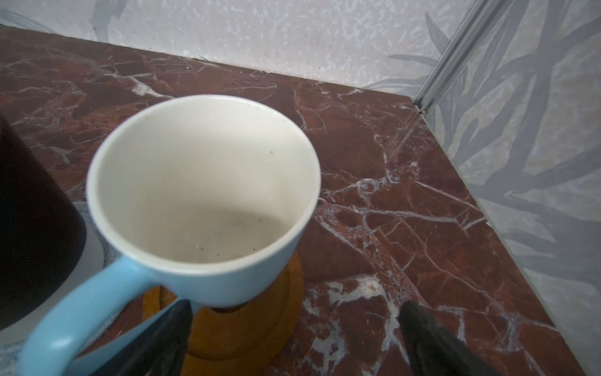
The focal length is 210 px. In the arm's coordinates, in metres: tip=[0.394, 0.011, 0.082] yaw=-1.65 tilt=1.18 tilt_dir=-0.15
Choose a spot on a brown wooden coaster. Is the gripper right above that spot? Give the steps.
Brown wooden coaster: at (246, 325)
Spot straight below the gripper: (279, 334)
Offset right in the picture ≈ -0.022 m
Offset up in the picture ≈ 0.004 m
Picture right, in the arm's axes = (cos(yaw), sin(yaw)) = (cos(-1.65), sin(-1.65)) = (-0.079, -0.997)
Picture up, in the arm's axes = (-sin(yaw), cos(yaw)) = (0.997, -0.079)
Move = offset right · picture right + offset up · picture up = -0.022 · (-0.079, -0.997) + 0.004 · (0.997, -0.079) = (0.006, 0.022) m
New position = tip + move = (0.394, 0.011) + (0.006, 0.022) = (0.400, 0.033) m
Distance to move = √(0.006² + 0.022²) = 0.023 m
Lined up (within 0.02 m)? 0.023 ≥ 0.02, so no
